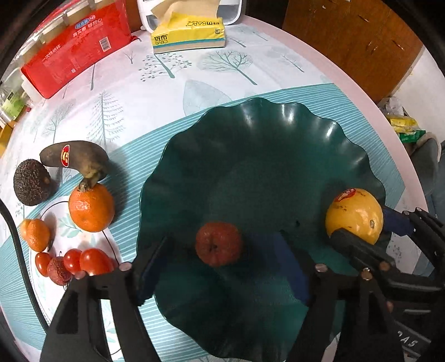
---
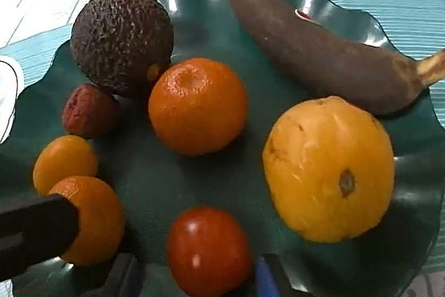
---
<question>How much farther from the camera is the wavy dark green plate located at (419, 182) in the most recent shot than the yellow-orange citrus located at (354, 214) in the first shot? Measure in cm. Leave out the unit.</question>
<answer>3.1</answer>
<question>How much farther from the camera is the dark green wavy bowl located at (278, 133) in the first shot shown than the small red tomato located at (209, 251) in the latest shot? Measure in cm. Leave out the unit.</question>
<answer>3.8</answer>
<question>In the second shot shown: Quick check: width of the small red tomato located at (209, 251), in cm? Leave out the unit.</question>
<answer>3.1</answer>
